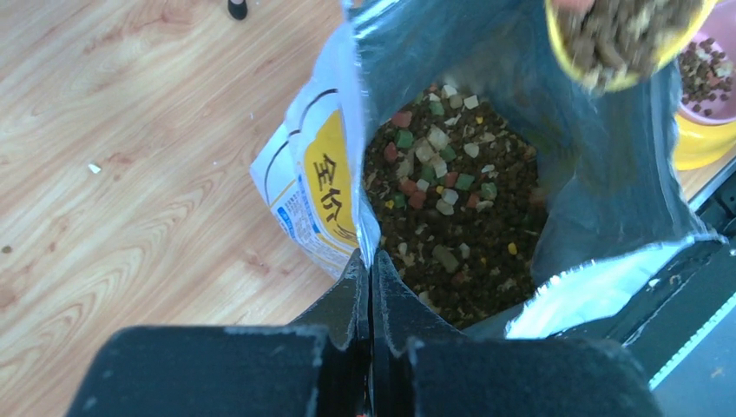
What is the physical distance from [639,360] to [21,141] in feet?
2.38

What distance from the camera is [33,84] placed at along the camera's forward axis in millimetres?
387

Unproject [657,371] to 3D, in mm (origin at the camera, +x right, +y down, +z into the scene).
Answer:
(336, 189, 440)

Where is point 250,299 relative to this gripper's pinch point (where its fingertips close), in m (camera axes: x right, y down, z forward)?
(-0.133, 0.077, 0.255)

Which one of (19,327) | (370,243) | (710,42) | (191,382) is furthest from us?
(710,42)

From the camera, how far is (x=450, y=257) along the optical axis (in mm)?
315

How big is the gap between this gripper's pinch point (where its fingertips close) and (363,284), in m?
0.04

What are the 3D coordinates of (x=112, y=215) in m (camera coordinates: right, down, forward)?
(-0.277, 0.004, 0.393)

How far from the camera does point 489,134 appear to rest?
30.3 cm

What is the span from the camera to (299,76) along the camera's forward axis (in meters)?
0.41

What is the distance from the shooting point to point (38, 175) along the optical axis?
0.39m

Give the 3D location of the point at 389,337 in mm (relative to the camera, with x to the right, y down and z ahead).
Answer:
(3, 24, 70)

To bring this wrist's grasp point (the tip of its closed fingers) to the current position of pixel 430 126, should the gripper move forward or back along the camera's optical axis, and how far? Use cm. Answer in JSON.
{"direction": "forward", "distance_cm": 15.5}

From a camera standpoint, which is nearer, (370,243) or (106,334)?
(370,243)

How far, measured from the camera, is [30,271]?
0.39 meters

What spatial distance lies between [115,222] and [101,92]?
139 mm

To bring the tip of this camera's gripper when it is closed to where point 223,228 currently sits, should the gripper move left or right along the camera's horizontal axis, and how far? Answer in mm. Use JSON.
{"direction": "left", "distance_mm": 161}

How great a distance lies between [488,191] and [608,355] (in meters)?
0.29

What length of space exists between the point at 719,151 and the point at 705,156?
0.068ft

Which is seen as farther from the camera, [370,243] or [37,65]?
[37,65]

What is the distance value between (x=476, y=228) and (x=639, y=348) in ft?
0.98

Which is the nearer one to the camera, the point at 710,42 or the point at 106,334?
the point at 106,334

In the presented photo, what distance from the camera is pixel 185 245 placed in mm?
399

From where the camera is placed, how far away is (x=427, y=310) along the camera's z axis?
8.9cm

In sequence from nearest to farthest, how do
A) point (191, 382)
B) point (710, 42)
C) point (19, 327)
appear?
point (191, 382) < point (19, 327) < point (710, 42)

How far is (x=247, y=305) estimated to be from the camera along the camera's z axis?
1.324 feet

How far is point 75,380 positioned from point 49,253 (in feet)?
0.45
